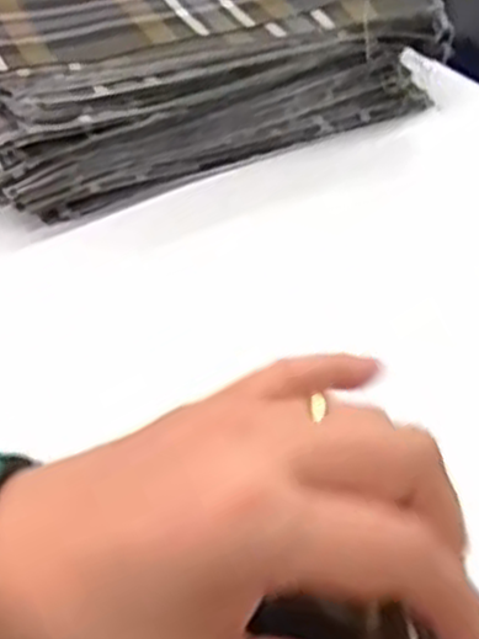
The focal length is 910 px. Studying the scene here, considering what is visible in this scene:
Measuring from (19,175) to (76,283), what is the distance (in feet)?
0.213

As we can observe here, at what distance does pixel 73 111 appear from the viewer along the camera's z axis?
1.543 ft

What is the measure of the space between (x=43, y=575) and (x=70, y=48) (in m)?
0.349

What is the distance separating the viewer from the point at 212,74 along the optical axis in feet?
1.664

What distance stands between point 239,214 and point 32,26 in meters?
0.157

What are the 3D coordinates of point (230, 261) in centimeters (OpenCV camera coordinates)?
(-0.5, -3.2, 51.8)

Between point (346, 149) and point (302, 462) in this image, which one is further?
point (346, 149)

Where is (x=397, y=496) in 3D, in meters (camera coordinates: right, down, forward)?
(0.040, 0.045, 0.234)

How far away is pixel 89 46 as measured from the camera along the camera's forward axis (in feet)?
1.656

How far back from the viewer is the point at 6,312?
49.7 centimetres

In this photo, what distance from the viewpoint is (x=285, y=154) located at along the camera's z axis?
53.8 cm

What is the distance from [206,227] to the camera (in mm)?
507

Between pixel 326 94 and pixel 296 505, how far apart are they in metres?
0.381

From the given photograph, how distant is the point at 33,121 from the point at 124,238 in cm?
7.7

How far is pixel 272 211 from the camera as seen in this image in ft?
1.705

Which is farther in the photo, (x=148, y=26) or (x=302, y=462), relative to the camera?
(x=148, y=26)

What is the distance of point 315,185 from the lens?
1.752ft

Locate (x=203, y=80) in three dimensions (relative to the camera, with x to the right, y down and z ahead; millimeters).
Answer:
(-20, -127, 506)

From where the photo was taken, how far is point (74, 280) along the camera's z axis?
49.5cm

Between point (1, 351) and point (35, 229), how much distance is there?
74 mm
